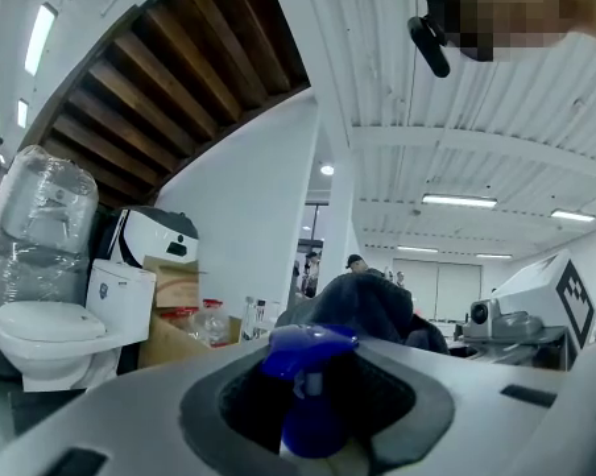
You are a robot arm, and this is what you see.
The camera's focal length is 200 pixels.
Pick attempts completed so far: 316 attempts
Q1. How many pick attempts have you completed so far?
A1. 316 attempts.

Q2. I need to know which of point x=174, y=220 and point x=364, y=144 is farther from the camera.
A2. point x=364, y=144

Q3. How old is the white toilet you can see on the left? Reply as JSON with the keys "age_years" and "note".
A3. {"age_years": null, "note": "The toilet's age can't be told from the photo."}

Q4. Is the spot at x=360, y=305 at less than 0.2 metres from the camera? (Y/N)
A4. Y

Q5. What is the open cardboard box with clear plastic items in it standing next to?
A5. The white toilet.

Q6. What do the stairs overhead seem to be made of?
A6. They seem to be made of dark brown wood.

